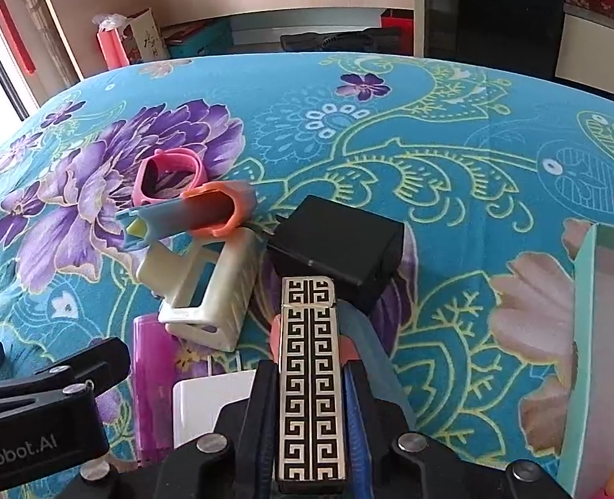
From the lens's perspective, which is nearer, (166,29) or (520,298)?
(520,298)

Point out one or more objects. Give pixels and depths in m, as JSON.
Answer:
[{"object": "floral teal bedspread", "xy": [431, 170], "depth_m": 0.216}, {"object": "slim gold-and-black key-patterned case", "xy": [310, 393], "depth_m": 0.104}]

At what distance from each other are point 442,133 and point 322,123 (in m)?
0.083

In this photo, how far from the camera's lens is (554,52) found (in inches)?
33.75

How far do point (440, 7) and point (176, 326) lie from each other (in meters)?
1.411

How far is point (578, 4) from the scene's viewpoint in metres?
0.813

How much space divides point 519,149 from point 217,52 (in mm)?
1585

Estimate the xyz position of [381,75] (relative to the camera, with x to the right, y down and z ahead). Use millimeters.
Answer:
(62, -146, 290)

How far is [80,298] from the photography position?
190 mm

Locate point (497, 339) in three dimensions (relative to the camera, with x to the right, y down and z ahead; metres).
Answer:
(0.083, 0.038, 0.147)

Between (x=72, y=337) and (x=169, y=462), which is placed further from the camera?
(x=72, y=337)

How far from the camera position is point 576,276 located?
5.99 inches

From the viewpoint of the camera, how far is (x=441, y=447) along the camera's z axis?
2.81 inches

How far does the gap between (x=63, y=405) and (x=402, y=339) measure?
132mm

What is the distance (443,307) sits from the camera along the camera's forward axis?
16.2cm

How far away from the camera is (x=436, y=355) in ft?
0.488

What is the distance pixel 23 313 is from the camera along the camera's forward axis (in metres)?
0.188

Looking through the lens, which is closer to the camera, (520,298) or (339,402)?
(339,402)
